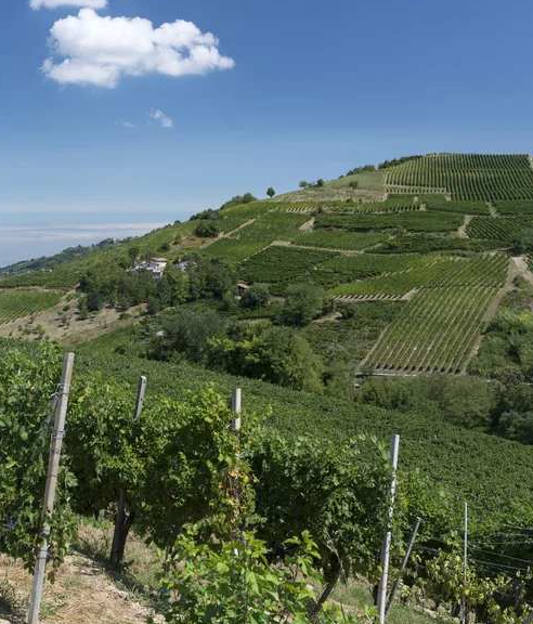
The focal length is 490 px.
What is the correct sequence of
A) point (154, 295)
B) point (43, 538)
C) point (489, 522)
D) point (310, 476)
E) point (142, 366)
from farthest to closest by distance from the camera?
point (154, 295) → point (142, 366) → point (489, 522) → point (310, 476) → point (43, 538)

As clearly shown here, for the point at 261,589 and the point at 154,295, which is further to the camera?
the point at 154,295

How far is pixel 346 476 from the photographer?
21.8 ft

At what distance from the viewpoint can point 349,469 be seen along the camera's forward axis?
6.61 m

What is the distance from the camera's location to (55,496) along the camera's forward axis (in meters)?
5.32

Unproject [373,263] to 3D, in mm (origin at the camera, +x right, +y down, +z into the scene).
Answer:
(16869, -7610, 77461)

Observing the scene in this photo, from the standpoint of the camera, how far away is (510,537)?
9.33 meters

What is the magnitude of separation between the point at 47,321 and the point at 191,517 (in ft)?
231

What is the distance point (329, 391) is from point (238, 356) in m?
7.21

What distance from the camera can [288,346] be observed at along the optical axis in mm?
34961

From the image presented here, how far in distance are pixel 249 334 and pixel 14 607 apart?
33.9 metres

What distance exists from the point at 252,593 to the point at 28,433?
10.5 ft

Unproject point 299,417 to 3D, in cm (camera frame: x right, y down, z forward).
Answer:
(148, 473, 2201)

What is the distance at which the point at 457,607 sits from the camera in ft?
31.3

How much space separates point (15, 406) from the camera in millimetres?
5410

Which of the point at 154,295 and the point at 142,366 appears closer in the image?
the point at 142,366

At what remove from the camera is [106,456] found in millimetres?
7339

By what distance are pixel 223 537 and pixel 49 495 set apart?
2.12 meters

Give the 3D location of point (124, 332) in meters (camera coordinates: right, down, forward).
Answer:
(-18.47, 2.60, 63.89)

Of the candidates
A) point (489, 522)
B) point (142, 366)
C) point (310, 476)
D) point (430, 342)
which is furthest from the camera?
point (430, 342)

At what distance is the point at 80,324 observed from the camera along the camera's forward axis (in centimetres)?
6861

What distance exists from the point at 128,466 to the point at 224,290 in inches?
2641

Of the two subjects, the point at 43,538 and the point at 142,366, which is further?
the point at 142,366
